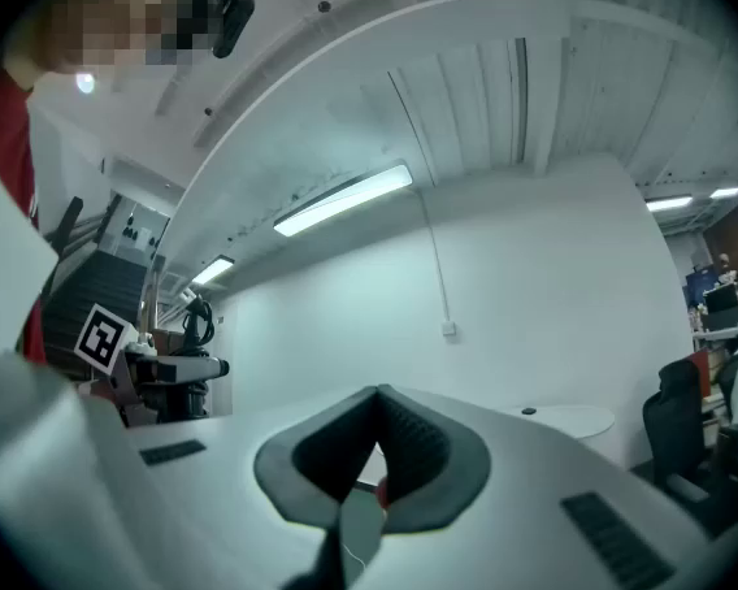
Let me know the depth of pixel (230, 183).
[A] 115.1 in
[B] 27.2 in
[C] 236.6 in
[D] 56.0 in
[D]
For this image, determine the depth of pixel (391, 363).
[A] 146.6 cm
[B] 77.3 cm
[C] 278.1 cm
[A]
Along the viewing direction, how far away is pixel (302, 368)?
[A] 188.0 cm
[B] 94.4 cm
[A]
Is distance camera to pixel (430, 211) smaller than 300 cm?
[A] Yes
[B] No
[A]
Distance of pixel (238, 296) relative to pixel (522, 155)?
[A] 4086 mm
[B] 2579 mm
[A]
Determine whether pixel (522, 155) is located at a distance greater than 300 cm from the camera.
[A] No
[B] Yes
[A]
